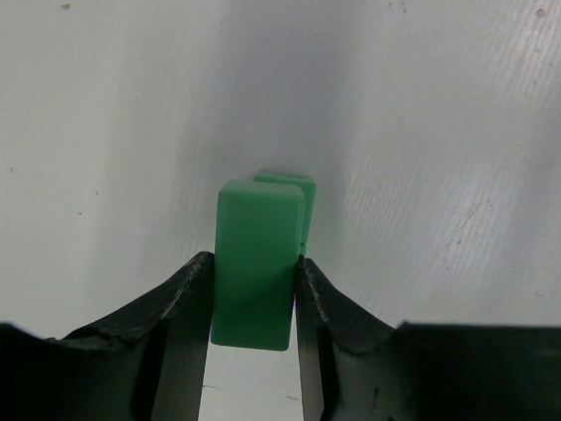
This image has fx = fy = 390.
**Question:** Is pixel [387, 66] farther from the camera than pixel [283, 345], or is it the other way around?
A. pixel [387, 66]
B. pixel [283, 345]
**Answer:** A

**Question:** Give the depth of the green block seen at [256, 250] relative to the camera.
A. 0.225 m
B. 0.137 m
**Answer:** B

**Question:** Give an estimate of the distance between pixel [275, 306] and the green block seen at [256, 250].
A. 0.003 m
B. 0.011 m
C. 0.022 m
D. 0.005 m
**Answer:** C

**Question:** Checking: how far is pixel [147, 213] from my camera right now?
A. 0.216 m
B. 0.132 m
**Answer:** A

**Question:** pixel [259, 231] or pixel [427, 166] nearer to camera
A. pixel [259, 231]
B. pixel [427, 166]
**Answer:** A

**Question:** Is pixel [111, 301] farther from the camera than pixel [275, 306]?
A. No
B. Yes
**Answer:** B

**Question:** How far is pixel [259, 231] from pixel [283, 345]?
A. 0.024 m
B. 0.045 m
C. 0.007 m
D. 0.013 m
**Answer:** B

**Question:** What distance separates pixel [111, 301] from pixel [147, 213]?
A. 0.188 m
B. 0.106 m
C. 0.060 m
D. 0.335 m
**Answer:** C

